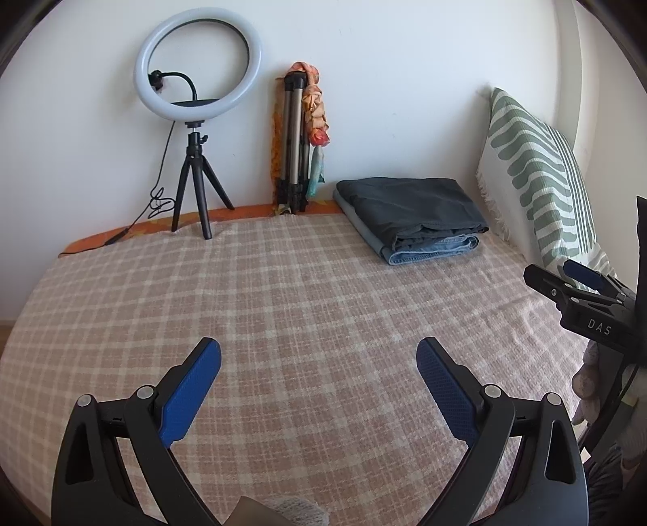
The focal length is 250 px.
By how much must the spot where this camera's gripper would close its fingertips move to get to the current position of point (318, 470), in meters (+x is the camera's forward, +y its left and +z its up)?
(0.027, 0.001, -0.137)

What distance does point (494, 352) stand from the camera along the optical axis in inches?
10.11

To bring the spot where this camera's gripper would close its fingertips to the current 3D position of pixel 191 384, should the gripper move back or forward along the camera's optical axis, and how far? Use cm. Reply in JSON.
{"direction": "back", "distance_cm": 5.7}

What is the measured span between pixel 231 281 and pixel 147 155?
0.376 metres

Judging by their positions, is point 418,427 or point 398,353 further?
point 398,353

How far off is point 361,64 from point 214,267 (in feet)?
1.696

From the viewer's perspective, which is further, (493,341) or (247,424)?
(493,341)

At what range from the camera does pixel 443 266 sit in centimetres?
40.4

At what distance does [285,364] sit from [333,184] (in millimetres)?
457

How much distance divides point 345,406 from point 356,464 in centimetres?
6.0

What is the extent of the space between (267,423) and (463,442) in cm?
19.3

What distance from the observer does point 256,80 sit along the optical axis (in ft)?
1.208

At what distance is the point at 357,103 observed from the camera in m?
0.468

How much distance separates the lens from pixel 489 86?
1.514 feet

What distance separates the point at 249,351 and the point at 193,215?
1.339 feet

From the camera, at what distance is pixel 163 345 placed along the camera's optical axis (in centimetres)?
24.2

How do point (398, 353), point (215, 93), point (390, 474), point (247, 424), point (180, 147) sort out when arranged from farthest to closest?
point (180, 147) > point (215, 93) > point (398, 353) > point (247, 424) > point (390, 474)

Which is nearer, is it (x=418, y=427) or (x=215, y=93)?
(x=418, y=427)

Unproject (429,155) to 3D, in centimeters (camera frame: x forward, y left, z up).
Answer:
(58.4, -30.1, 30.5)

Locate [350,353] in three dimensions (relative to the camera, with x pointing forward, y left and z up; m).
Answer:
(0.261, -0.034, -0.095)

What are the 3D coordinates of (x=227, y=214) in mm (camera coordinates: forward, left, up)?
(524, 207, 119)

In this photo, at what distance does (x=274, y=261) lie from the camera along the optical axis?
384 millimetres

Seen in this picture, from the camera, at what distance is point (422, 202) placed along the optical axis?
0.455 metres

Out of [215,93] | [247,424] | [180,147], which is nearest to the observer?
[247,424]

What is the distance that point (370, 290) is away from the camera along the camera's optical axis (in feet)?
1.130

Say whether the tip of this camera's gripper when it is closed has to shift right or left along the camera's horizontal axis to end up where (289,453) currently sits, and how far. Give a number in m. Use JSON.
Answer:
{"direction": "left", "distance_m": 0.025}

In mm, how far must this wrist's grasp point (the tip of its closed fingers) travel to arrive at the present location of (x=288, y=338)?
153
